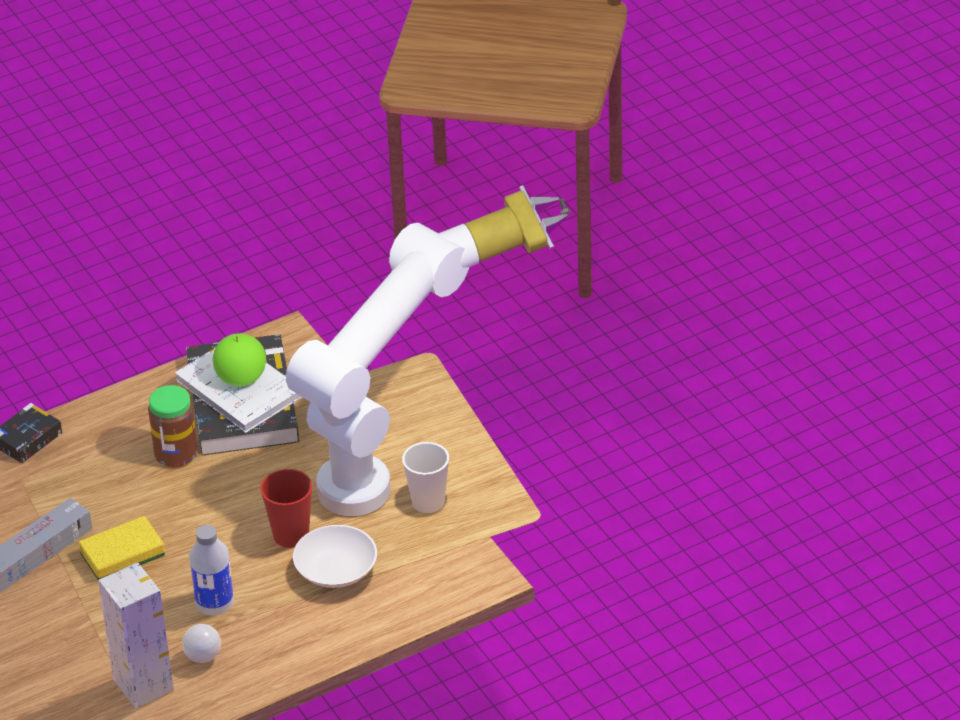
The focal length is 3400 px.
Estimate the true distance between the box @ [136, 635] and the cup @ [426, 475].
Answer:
Measured point to point, the box @ [136, 635] and the cup @ [426, 475] are 0.55 m apart.
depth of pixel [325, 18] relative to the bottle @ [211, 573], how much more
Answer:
With the bottle @ [211, 573] set to zero depth, pixel [325, 18] sits at 2.69 m.
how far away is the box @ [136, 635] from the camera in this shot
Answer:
The depth of the box @ [136, 635] is 4.84 m.
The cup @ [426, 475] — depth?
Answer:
The cup @ [426, 475] is at a depth of 5.14 m.
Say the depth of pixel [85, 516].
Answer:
In this image, the depth of pixel [85, 516] is roughly 5.18 m.
